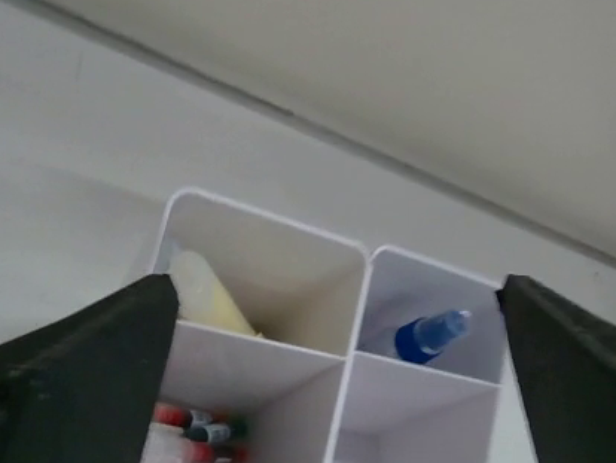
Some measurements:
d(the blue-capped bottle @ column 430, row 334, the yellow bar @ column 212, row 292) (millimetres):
115
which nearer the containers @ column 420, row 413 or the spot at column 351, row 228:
containers @ column 420, row 413
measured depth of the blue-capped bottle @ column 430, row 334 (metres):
0.291
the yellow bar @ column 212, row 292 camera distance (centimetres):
24.2
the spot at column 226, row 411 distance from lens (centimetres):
32.4
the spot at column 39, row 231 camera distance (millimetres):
344
